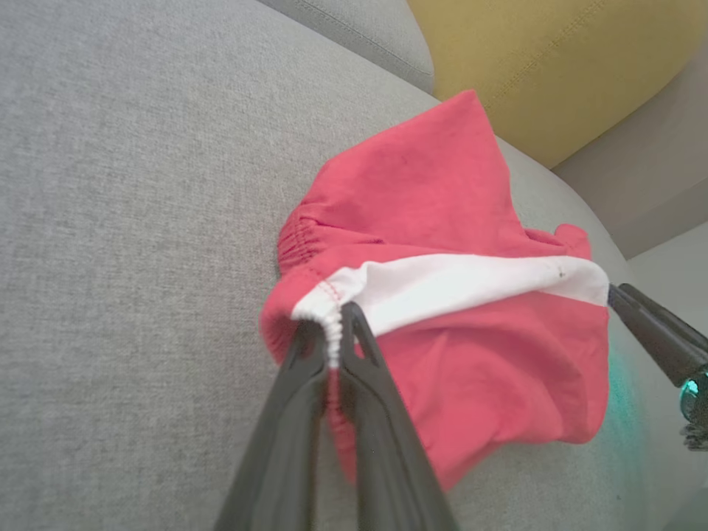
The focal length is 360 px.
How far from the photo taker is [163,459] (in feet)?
0.334

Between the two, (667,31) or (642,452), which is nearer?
(642,452)

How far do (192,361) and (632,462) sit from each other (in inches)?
13.51

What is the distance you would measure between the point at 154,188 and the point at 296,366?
0.105 metres

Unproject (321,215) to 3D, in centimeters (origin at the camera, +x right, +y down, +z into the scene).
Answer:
(-1.4, -2.1, 15.1)

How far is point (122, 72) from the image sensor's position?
0.158m

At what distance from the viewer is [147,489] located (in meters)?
0.097

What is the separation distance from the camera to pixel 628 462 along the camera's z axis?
27.8 cm

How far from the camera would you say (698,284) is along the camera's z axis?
2.677ft

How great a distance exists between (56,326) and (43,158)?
6.3cm

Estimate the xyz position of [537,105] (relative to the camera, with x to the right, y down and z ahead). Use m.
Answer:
(0.307, -0.270, 0.627)

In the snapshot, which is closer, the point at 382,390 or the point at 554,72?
the point at 382,390

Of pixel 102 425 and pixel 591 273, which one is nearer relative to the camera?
pixel 102 425

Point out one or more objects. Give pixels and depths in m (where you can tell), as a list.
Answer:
- yellow cushion (553, 67): 0.577 m
- gathered white band (332, 332)

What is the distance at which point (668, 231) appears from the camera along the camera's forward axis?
80.1 cm

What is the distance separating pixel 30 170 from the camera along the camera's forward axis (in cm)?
11.5

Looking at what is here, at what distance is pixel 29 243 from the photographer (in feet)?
0.343

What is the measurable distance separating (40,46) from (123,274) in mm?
112
